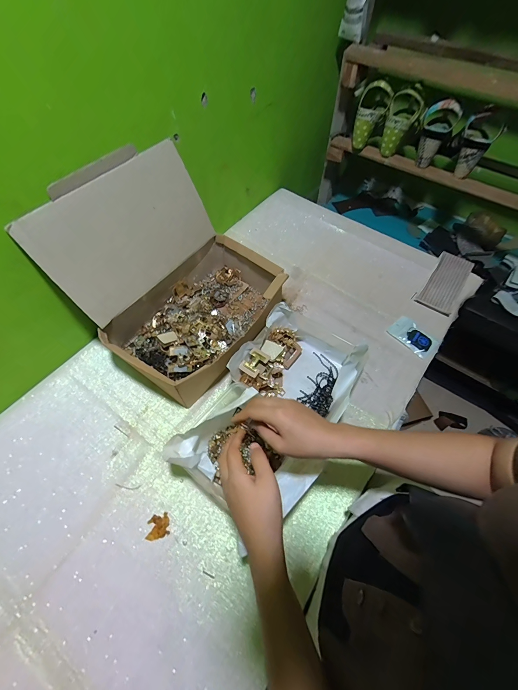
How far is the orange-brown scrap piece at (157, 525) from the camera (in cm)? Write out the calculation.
Opposite edges: (154, 514), (154, 541)
True span ≈ 4.2 cm
Span in the image = 541 − 514 = 27 px
Focal length ≈ 290 px
Depth = focal length × true span ÷ span in the image = 290 × 4.2 ÷ 27 = 45.1 cm
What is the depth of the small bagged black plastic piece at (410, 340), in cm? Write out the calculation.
Opposite edges: (393, 323), (434, 354)
True span ≈ 11.5 cm
Span in the image = √((434 − 393)² + (354 − 323)²) = 51 px
Depth = focal length × true span ÷ span in the image = 290 × 11.5 ÷ 51 = 65.4 cm
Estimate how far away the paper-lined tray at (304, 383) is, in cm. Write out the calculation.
Opposite edges: (331, 344), (214, 500)
True span ≈ 34.8 cm
Span in the image = √((331 − 214)² + (500 − 344)²) = 195 px
Depth = focal length × true span ÷ span in the image = 290 × 34.8 ÷ 195 = 51.8 cm
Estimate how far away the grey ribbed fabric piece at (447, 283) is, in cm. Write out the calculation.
Opposite edges: (456, 256), (430, 309)
True span ≈ 14.1 cm
Span in the image = √((456 − 430)² + (309 − 256)²) = 59 px
Depth = focal length × true span ÷ span in the image = 290 × 14.1 ÷ 59 = 69.3 cm
